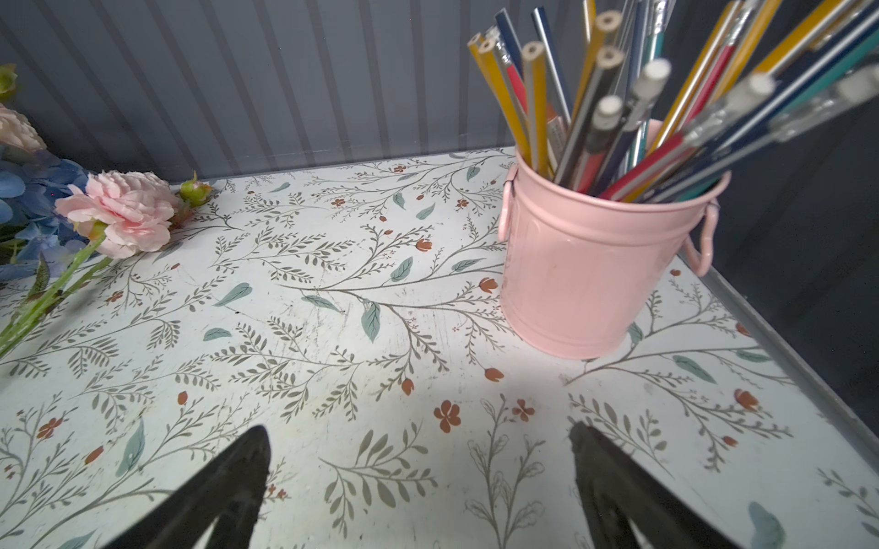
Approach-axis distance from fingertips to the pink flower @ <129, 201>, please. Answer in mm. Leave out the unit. 200
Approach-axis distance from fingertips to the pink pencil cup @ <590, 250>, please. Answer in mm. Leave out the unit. 72
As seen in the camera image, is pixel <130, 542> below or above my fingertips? below
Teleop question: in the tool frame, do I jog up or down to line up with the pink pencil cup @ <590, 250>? up
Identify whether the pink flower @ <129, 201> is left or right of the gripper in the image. left
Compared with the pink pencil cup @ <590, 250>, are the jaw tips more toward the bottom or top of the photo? bottom
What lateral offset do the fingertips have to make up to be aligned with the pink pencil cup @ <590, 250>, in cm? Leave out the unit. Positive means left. -8.2
